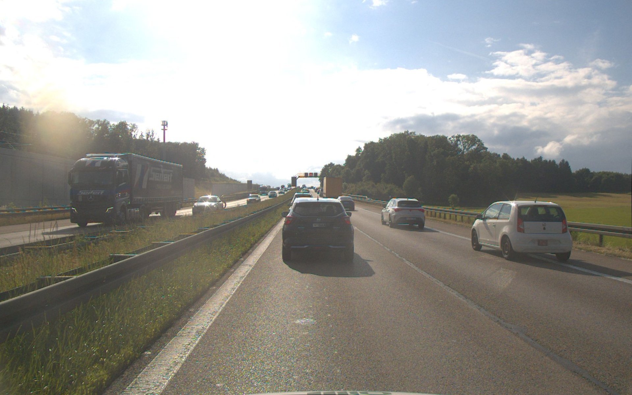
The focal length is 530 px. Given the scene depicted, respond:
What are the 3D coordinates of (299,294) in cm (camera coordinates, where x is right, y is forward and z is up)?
(-36, 853, -153)

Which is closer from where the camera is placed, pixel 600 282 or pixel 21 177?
pixel 600 282

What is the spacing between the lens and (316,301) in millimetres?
8002

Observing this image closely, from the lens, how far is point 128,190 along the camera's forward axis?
101 feet

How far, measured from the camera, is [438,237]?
67.7 feet

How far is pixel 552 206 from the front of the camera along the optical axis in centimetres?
1336

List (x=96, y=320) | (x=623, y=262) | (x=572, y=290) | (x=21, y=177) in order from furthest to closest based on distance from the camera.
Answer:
(x=21, y=177) > (x=623, y=262) > (x=572, y=290) > (x=96, y=320)

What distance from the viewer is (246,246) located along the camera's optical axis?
48.4ft

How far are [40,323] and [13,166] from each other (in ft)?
157

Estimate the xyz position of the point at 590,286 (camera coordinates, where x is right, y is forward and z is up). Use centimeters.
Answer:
(482, 952, -157)

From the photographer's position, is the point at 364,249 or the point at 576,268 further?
the point at 364,249

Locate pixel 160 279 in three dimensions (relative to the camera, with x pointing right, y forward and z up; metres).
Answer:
(-2.38, 7.87, -1.21)

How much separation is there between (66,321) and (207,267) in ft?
15.5

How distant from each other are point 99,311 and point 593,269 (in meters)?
10.8

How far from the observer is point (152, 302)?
6.39 metres

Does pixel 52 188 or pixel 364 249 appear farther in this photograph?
pixel 52 188

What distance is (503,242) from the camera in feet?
45.8

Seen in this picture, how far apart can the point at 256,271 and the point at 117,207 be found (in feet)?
71.3

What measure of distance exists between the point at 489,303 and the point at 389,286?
1974 millimetres

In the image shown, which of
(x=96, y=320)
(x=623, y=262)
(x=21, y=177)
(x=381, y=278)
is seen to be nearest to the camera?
(x=96, y=320)

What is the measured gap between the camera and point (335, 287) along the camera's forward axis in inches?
364

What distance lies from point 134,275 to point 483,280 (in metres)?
6.35

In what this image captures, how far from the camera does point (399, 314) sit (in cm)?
700
